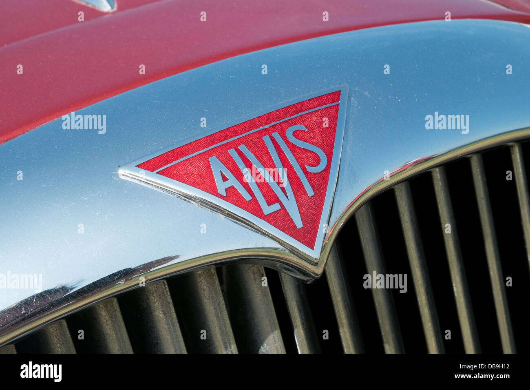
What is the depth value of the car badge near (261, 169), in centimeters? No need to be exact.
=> 22 cm
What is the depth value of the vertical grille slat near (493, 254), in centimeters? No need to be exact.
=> 25 cm
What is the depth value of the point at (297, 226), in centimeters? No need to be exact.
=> 22 cm
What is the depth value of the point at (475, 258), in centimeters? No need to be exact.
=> 26 cm
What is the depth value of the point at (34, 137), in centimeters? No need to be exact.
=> 21 cm
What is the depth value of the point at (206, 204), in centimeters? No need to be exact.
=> 22 cm
